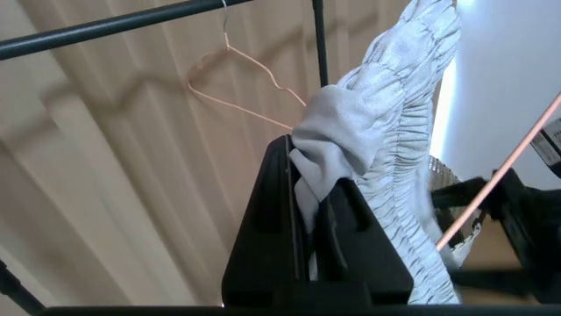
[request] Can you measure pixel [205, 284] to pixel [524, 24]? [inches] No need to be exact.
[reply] 57
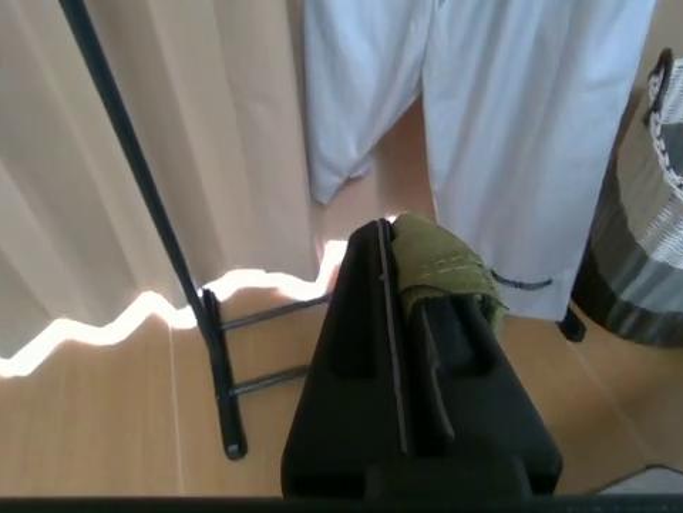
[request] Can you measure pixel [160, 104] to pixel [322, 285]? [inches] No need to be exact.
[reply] 21
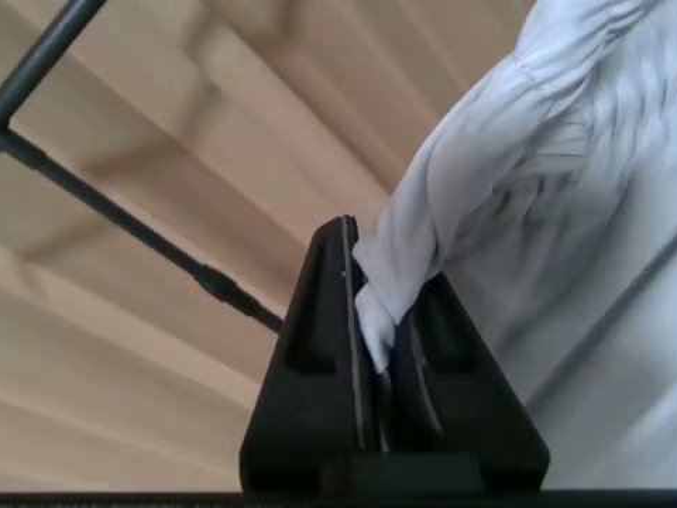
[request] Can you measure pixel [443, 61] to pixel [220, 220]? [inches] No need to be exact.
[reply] 17
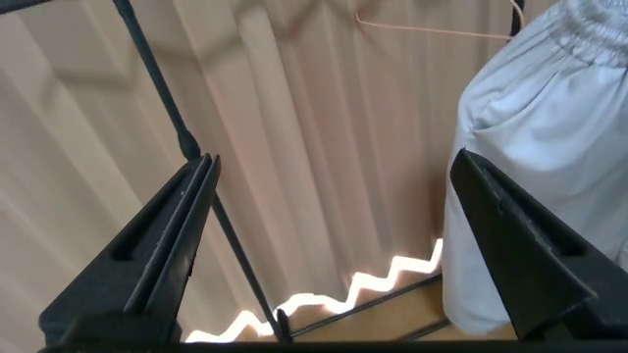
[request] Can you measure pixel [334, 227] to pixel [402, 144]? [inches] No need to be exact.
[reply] 13
